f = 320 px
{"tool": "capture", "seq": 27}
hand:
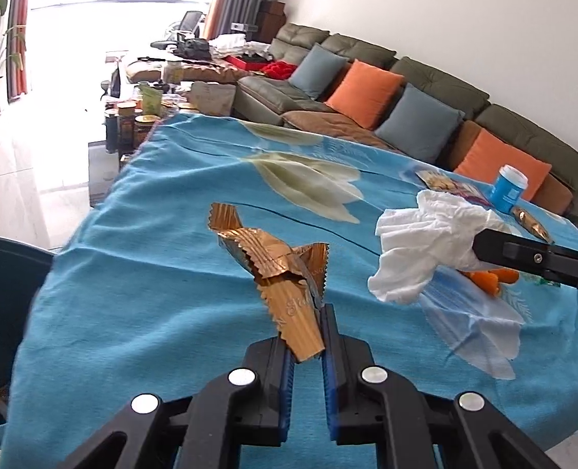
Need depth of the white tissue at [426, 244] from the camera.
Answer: 0.161 metres.
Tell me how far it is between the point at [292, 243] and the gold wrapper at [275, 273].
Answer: 0.156 metres.
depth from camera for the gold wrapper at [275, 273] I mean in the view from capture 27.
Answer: 0.110 metres.
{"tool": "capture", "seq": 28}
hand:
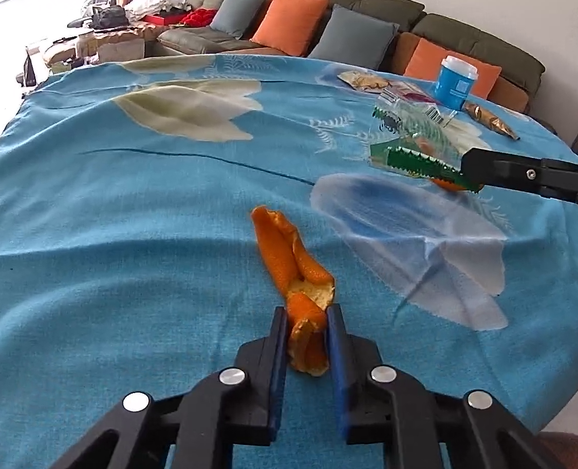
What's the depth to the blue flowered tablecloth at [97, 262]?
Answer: 0.131 metres.
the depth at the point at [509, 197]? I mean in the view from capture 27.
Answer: 0.452 metres.
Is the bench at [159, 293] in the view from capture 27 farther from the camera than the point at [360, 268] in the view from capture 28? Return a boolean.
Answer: True
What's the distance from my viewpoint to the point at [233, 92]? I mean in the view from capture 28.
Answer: 0.295 metres.
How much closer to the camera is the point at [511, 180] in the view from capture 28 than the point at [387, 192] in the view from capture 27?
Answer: 0.268 metres.
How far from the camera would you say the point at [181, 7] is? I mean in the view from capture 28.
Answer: 2.128 metres.
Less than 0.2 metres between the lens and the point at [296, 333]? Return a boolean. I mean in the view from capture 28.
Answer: True
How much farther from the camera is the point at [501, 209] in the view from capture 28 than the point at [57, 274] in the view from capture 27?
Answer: 0.048 metres.
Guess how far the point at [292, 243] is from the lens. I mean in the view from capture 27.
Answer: 0.266 metres.
